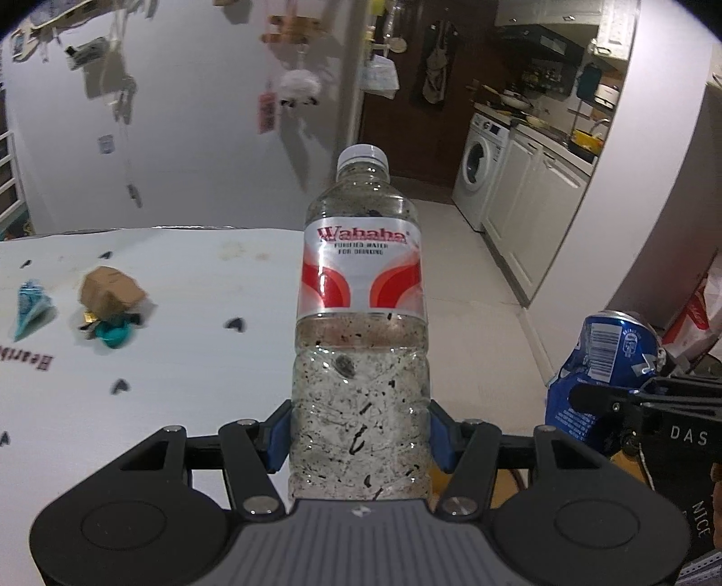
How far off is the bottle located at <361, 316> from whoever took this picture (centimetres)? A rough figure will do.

12 centimeters

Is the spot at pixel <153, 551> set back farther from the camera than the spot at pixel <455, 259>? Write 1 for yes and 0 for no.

0

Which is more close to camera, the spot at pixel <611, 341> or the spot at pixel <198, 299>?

the spot at pixel <611, 341>

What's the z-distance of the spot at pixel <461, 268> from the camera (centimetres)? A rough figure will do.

197 centimeters

